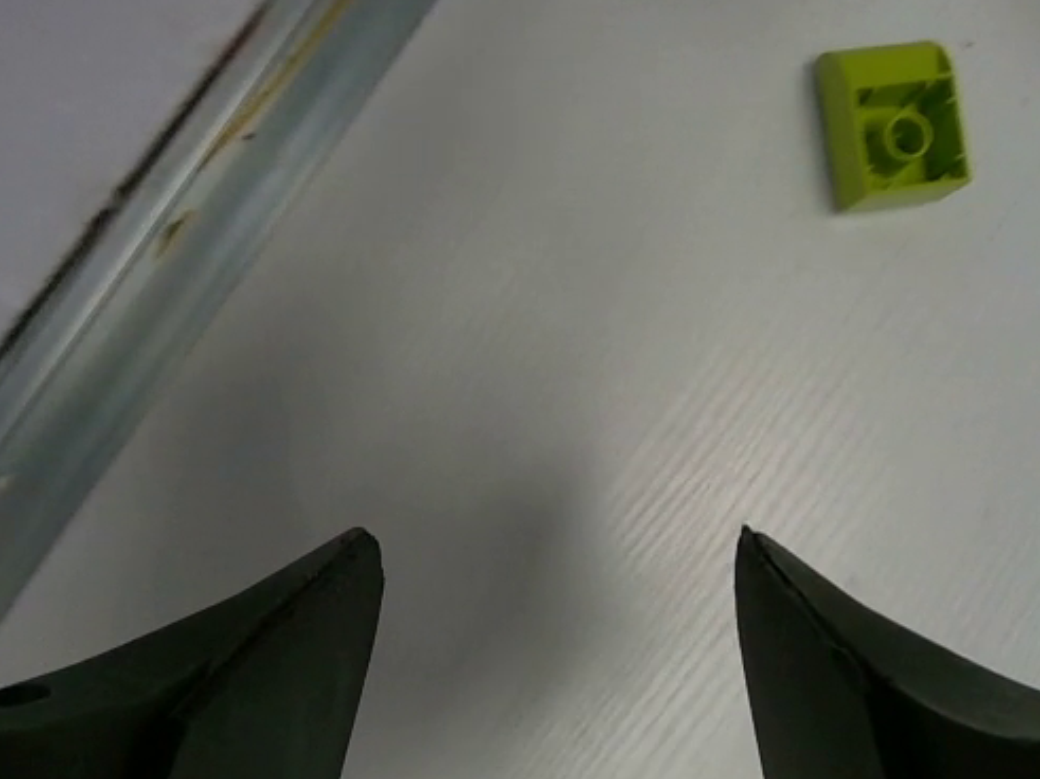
Would the yellow-green brick go between two walls 6 centimetres apart? Write 1 for yes and 0 for no.
Answer:
1
